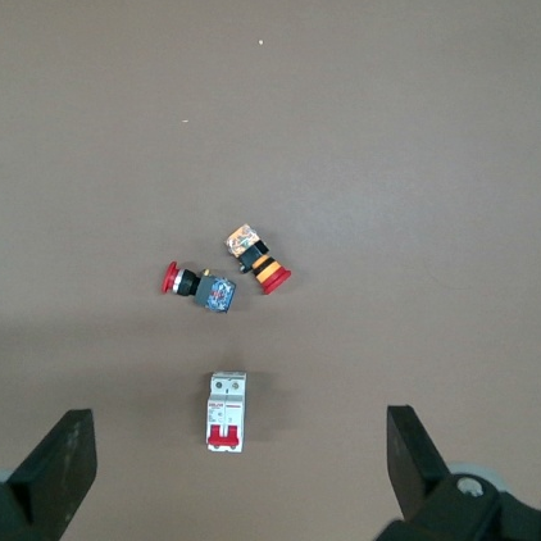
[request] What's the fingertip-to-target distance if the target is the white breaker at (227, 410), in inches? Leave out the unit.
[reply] 14.2
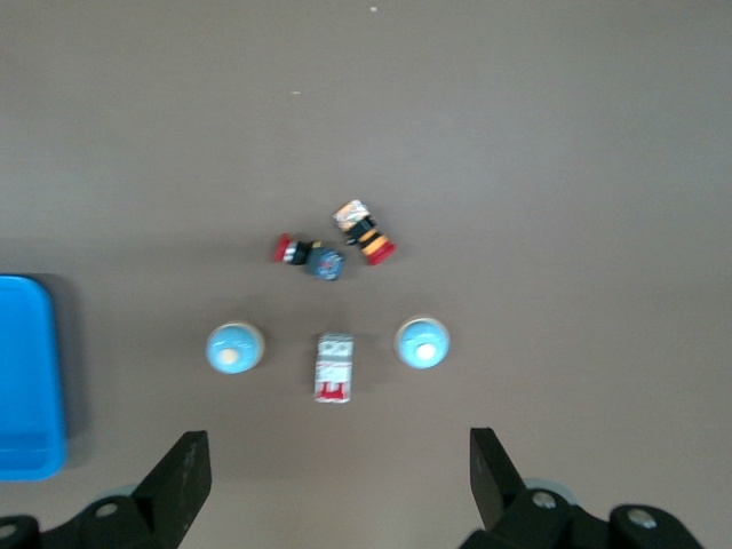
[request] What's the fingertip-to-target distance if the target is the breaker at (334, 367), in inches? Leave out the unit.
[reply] 13.6
